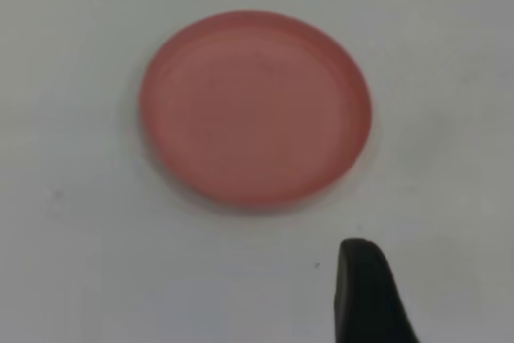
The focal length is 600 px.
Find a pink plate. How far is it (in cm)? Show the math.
Position in the image: (255, 107)
Opposite edges: (140, 109), (371, 109)
Span in pixels = 371 - 140 = 231 px
Actual span ≈ 19.9 cm
Distance = focal length · actual span / span in pixels = 600 · 19.9 / 231 = 51.7 cm
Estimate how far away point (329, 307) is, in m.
0.455
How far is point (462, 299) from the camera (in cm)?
46.5
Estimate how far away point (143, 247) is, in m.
0.469
